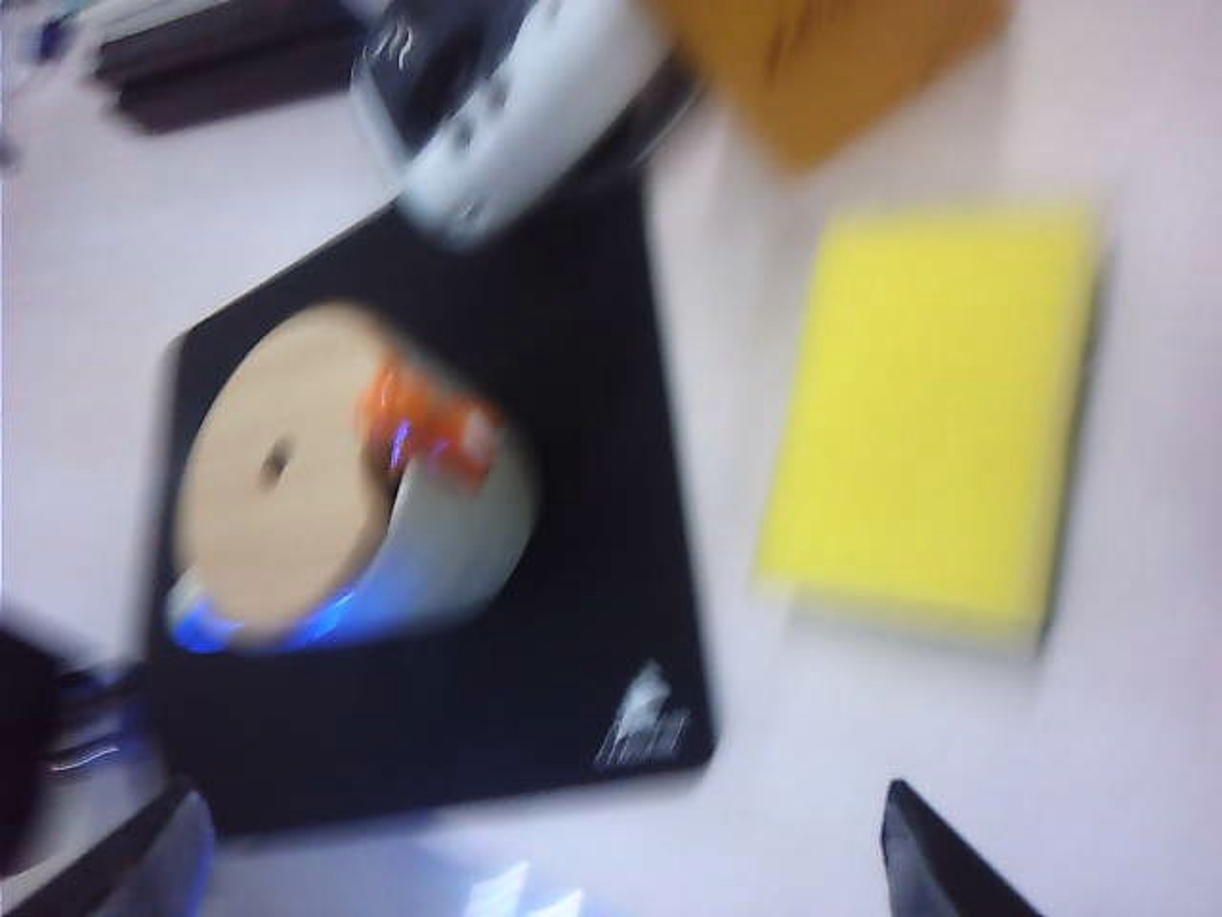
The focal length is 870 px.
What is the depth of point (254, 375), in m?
0.29
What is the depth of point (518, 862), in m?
0.29
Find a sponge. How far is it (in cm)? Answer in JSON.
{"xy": [913, 514], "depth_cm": 21.1}
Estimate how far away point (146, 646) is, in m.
0.43
